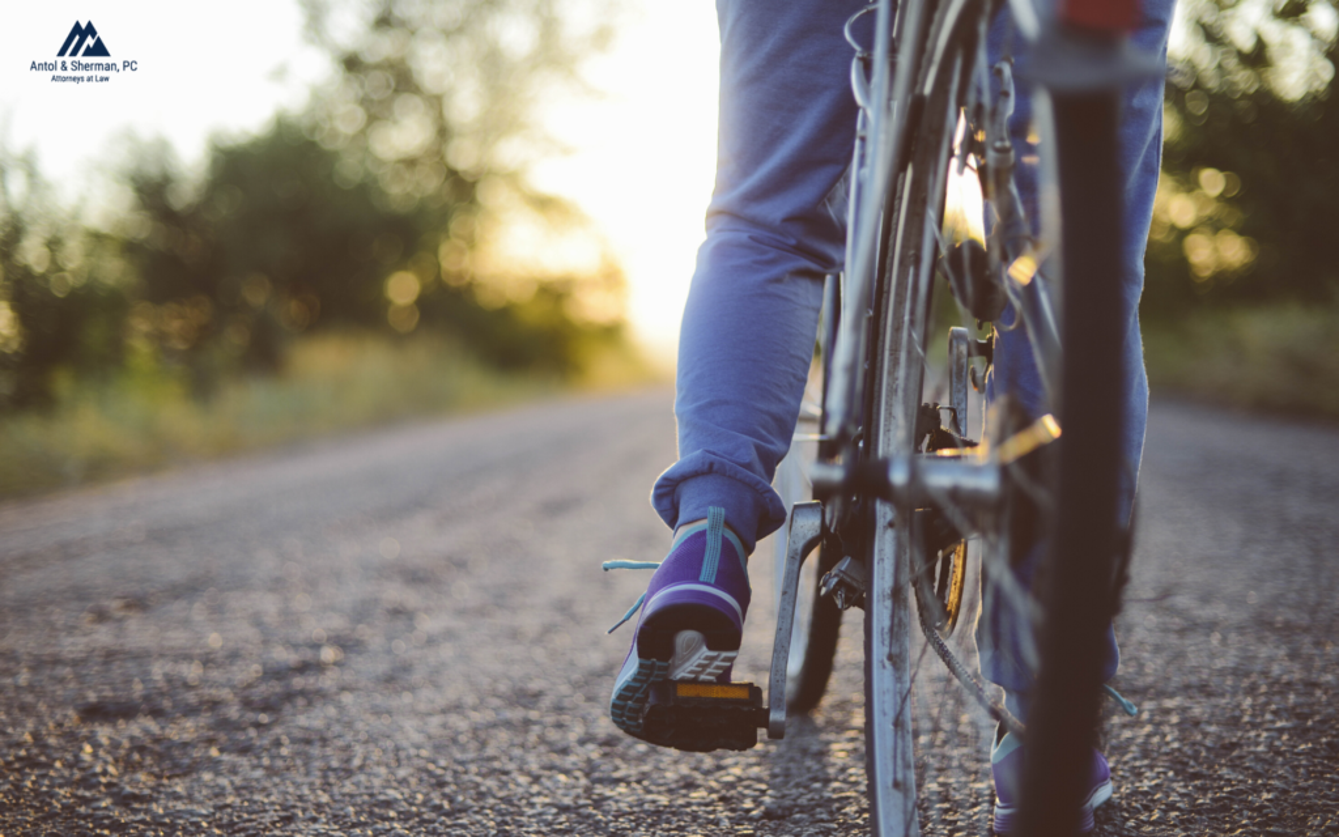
Can you estimate how far the purple sneaker at pixel (684, 616) is from the bicycle crank arm at pixel (786, 607)? [inches]
The straight-line distance between the bicycle crank arm at pixel (786, 607) and the purple sneaker at pixel (684, 616) is 3.8 inches.
Tell me how far it is between the rolled-up jean cuff at pixel (725, 497) and pixel (1024, 500). [inches]
The distance separating the rolled-up jean cuff at pixel (725, 497) and pixel (1024, 500) is roughly 11.1 inches.
Tell me: the purple sneaker at pixel (684, 616) or pixel (1105, 502), which is nearer the camera?
Of the purple sneaker at pixel (684, 616) and pixel (1105, 502), the lower depth value goes to pixel (1105, 502).
I'm wondering how far pixel (1105, 502) is from pixel (726, 591). [inches]
Measured in 3D, the distance from pixel (726, 591) to pixel (1105, 502) is 12.8 inches.
